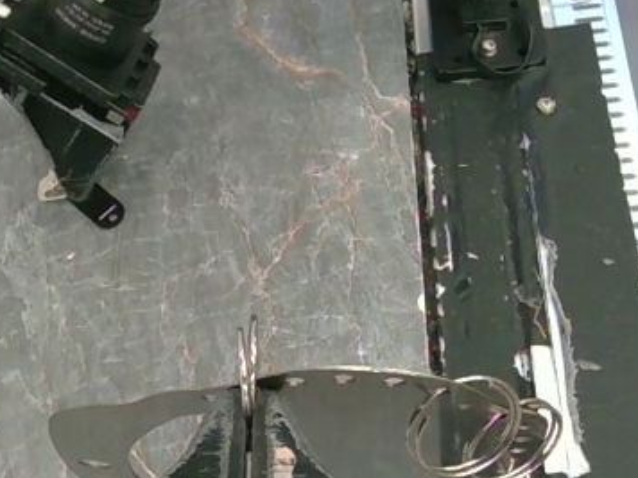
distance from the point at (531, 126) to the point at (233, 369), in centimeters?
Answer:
approx. 23.4 cm
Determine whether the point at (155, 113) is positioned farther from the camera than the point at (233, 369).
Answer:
yes
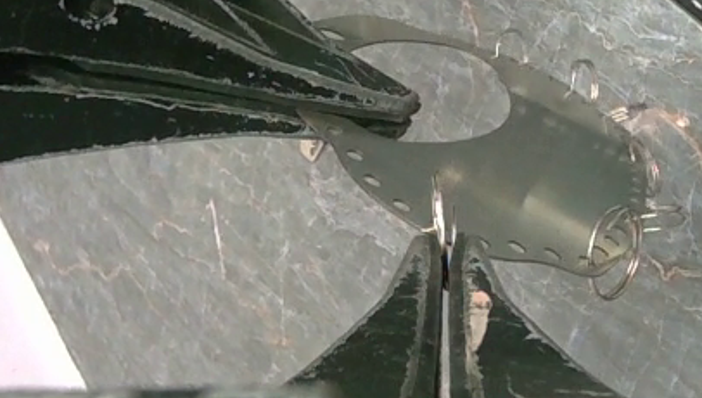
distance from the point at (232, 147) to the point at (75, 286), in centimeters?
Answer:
approx. 33.1 cm
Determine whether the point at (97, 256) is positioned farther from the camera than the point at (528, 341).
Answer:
yes
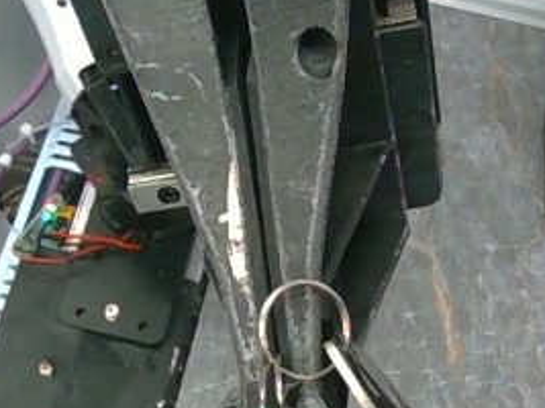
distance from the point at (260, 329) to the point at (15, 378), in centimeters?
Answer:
approx. 40.8 cm
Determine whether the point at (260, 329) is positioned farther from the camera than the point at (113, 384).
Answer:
no
